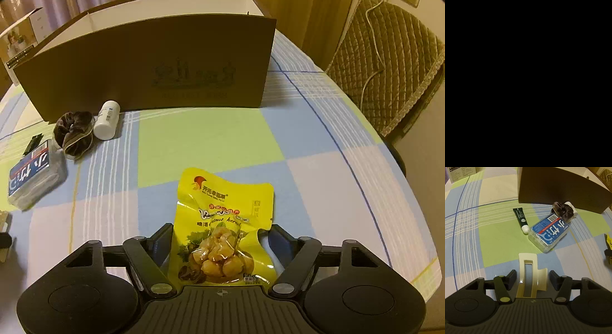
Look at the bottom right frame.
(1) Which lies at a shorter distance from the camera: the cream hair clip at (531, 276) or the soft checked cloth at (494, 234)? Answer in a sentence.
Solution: Depth-wise, of the cream hair clip at (531, 276) and the soft checked cloth at (494, 234), the nearer is the cream hair clip.
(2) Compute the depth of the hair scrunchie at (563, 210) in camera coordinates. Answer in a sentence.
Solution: The scene depth at the hair scrunchie at (563, 210) is 220 mm.
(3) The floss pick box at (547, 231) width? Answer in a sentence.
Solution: The floss pick box at (547, 231) is approximately 56 mm in width.
